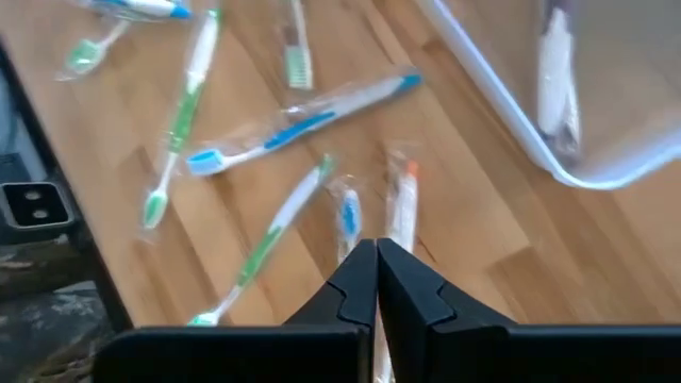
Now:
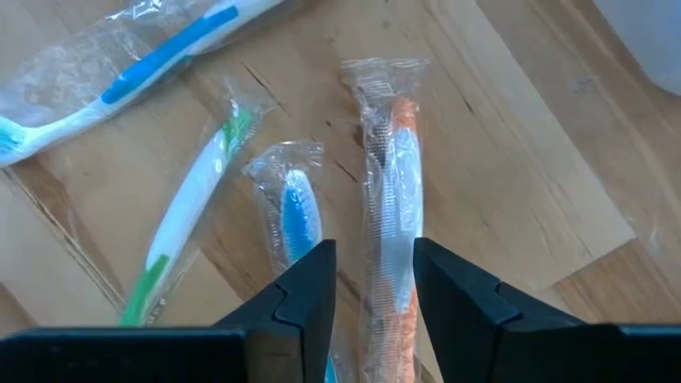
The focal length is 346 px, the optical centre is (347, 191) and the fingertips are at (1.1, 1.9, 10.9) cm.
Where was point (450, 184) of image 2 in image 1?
[431, 205]
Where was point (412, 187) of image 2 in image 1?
[409, 203]
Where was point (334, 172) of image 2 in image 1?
[372, 193]
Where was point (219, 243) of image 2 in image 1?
[306, 224]
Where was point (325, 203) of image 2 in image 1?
[364, 208]
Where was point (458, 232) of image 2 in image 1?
[433, 231]
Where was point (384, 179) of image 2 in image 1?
[396, 198]
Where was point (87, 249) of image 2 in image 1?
[237, 221]
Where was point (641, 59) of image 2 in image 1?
[529, 150]
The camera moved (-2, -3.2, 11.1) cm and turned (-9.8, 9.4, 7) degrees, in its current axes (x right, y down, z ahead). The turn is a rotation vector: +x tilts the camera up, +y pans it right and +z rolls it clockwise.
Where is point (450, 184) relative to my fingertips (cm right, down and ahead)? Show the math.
Same point in image 1: (431, 205)
Lens distortion: small
Without the rotation = (431, 205) rotated by (9.8, -9.4, -7) degrees = (371, 139)
Disparity in x = 371 - 450 = -79 px
Pixels from centre = 371 - 347 = 24 px
Depth = (focal length * move right - pixels from centre * move ahead) / disparity = (346 * (-2) - 24 * 11.1) / (-79) = (-692 - 266.4) / (-79) = -958.4 / (-79) = 12.1 cm
Right of the camera = (x - centre x) * depth / focal length = (450 - 347) * 12.1 / 346 = 3.6 cm
Down from the camera = (y - centre y) * depth / focal length = (184 - 191) * 12.1 / 346 = -0.2 cm
From the fingertips = (right, down, depth) - fingertips = (3.6, -0.2, 12.1) - (1.1, 1.9, 10.9) = (2.5, -2.1, 1.2) cm
If I closed now, would that point be between the fingertips? no
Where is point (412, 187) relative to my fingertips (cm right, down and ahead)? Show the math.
Same point in image 1: (409, 203)
Lens distortion: small
Without the rotation = (409, 203) rotated by (9.8, -9.4, -7) degrees = (349, 140)
Disparity in x = 349 - 412 = -63 px
Pixels from centre = 349 - 347 = 2 px
Depth = (focal length * move right - pixels from centre * move ahead) / disparity = (346 * (-2) - 2 * 11.1) / (-63) = (-692 - 22.2) / (-63) = -714.2 / (-63) = 11.3 cm
Right of the camera = (x - centre x) * depth / focal length = (412 - 347) * 11.3 / 346 = 2.1 cm
Down from the camera = (y - centre y) * depth / focal length = (187 - 191) * 11.3 / 346 = -0.1 cm
From the fingertips = (right, down, depth) - fingertips = (2.1, -0.1, 11.3) - (1.1, 1.9, 10.9) = (1.0, -2.0, 0.4) cm
If I closed now, would that point be between the fingertips? maybe
